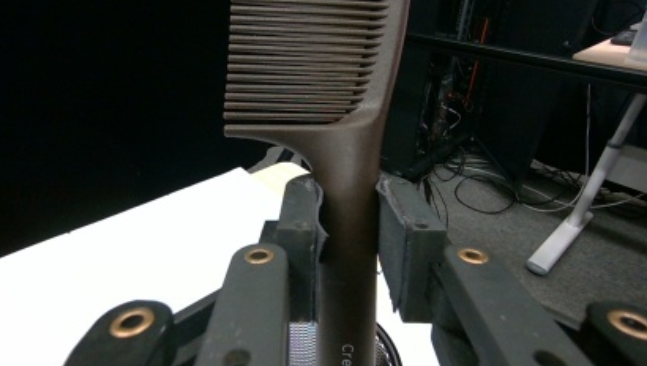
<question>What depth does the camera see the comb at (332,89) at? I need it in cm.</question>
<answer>Close to 9.7 centimeters.</answer>
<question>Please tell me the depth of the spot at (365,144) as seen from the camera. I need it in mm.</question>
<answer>96 millimeters or so.</answer>
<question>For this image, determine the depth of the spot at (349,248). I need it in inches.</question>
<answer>Approximately 3.9 inches.</answer>
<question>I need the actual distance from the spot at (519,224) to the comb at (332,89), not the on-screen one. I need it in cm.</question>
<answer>It comes to 160.6 centimeters.</answer>
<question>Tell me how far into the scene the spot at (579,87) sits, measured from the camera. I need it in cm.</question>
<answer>I'd say 142.2 centimeters.</answer>
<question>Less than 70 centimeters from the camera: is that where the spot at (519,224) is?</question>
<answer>no</answer>
